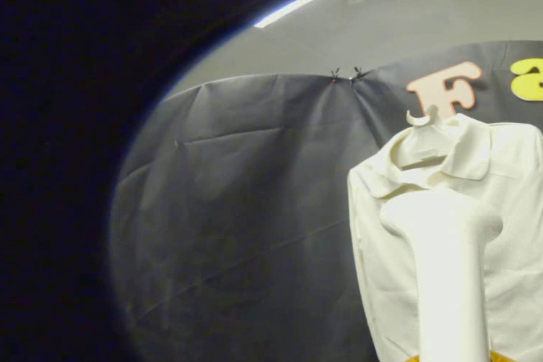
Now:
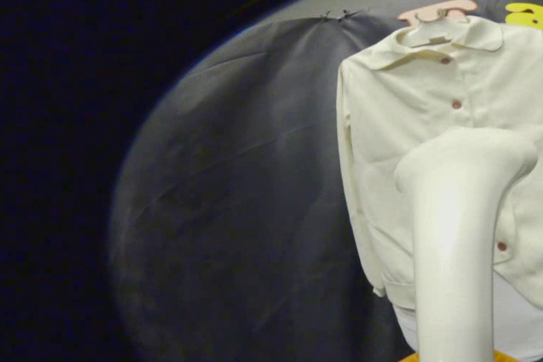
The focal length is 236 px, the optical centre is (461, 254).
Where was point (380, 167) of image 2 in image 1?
[388, 296]
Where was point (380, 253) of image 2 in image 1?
[390, 354]
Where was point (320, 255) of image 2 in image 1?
[344, 340]
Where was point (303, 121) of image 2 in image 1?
[327, 221]
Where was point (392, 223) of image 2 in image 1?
[399, 336]
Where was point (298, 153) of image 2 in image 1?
[325, 253]
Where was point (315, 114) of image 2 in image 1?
[338, 214]
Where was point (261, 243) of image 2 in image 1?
[295, 327]
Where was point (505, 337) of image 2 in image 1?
out of view
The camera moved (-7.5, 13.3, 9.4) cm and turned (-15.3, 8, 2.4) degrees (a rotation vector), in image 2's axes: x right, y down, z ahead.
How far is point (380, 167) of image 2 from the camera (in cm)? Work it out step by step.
In image 1: (388, 296)
Lens distortion: too large to triangulate
Depth ≈ 32.5 cm
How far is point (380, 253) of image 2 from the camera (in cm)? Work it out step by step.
In image 1: (390, 354)
Lens distortion: too large to triangulate
Depth ≈ 39.8 cm
